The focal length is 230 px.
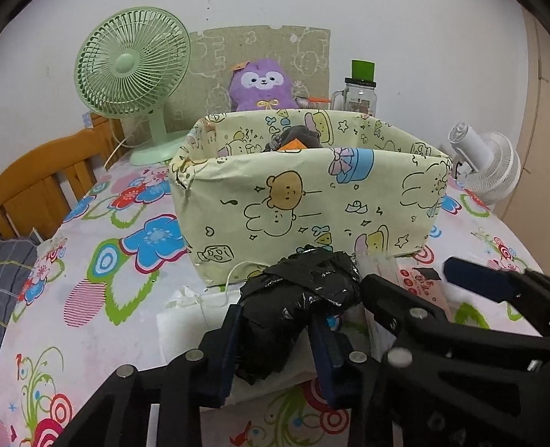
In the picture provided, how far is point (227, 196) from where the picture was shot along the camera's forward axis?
0.393ft

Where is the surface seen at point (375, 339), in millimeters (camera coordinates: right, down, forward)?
(58, 64, 112)

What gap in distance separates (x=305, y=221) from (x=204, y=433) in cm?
14.0

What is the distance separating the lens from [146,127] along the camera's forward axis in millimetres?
517

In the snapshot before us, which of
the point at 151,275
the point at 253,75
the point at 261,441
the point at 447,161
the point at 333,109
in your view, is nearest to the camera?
the point at 261,441

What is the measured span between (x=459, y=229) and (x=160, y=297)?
33.2 centimetres

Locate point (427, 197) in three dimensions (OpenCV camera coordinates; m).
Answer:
(0.113, -0.023, 0.148)

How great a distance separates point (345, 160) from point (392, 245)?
0.301 feet

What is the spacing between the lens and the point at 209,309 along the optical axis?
0.414 ft

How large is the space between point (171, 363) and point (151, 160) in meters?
0.441

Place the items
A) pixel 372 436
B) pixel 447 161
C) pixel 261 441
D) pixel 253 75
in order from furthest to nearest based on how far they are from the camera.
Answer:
pixel 253 75, pixel 447 161, pixel 261 441, pixel 372 436

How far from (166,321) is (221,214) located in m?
0.069

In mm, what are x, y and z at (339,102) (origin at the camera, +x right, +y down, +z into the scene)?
(147, -282, 476)

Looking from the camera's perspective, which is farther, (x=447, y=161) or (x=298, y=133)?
(x=298, y=133)

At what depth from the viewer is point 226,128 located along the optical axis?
23.7 cm

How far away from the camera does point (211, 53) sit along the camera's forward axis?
0.452m

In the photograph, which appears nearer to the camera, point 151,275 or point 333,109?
point 151,275

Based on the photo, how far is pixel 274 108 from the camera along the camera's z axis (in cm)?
44.3

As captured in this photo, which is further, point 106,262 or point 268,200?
point 106,262

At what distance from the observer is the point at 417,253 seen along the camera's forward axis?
19.5 cm

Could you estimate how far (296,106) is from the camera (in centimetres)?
47.5

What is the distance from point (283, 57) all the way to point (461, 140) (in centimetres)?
55.7

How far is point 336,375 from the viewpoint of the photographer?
6.5 centimetres
